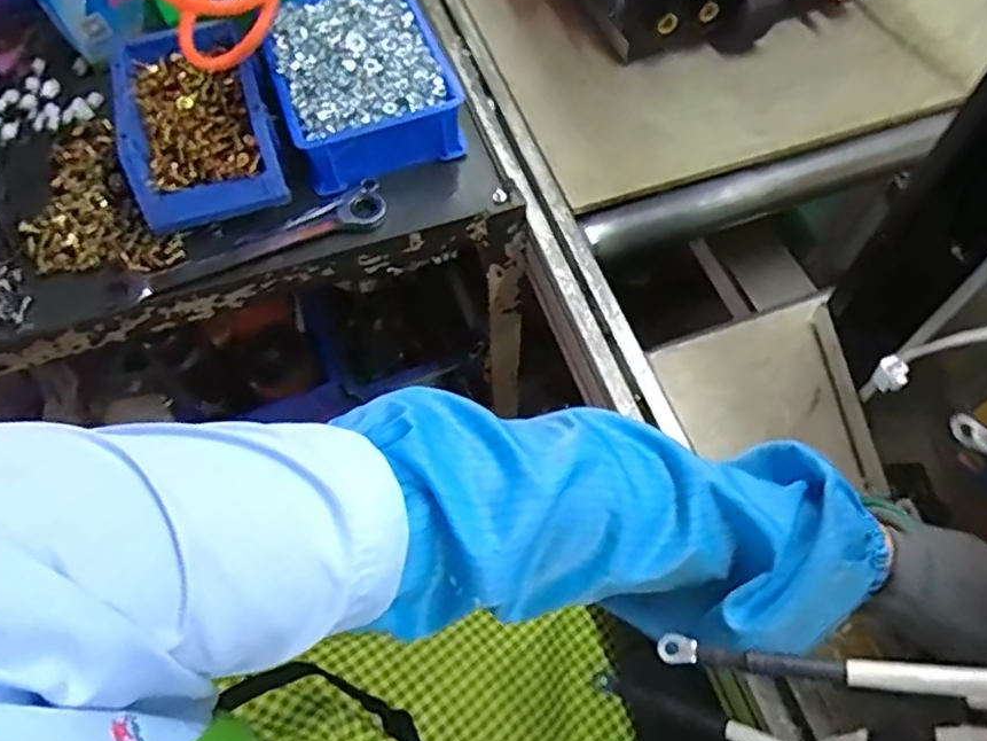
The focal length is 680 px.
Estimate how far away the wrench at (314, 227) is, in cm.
57.6
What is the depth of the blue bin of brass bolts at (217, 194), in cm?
60.1
